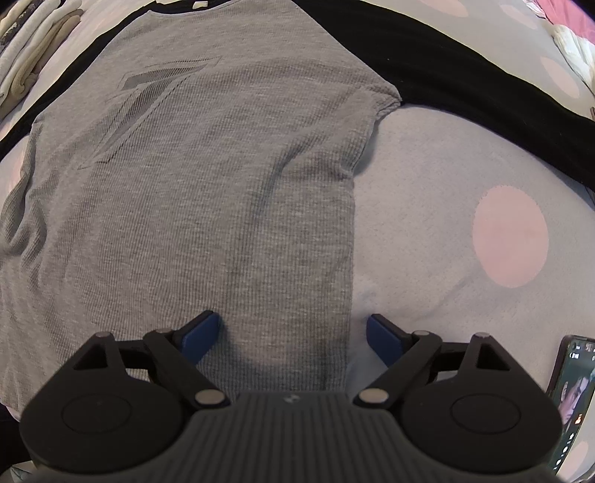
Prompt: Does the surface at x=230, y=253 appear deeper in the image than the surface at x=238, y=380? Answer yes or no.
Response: Yes

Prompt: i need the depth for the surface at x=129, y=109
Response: 21.0 cm

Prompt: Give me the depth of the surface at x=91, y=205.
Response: 18.8 cm

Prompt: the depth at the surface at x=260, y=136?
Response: 19.0 cm

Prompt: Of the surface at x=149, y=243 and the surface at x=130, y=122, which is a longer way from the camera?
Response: The surface at x=130, y=122

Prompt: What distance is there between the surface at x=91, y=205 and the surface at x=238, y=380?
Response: 18.6 cm

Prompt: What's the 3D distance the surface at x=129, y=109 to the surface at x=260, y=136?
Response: 14.8 cm

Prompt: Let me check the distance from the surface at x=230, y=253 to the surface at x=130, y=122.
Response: 16.8 cm

